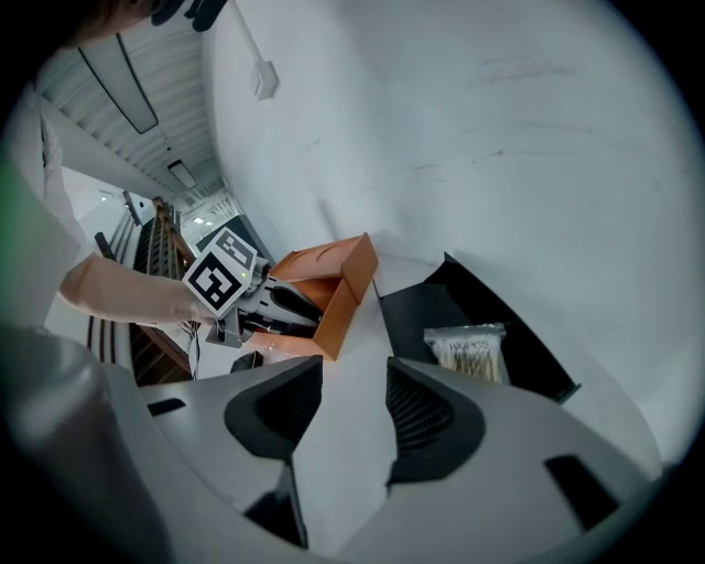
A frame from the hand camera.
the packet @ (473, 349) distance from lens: 12.9 cm
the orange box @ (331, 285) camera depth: 31.0 cm
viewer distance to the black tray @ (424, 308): 23.0 cm
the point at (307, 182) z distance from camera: 46.5 cm
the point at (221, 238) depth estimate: 17.2 cm
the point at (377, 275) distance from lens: 34.5 cm
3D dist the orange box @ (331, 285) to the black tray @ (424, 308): 16.9 cm
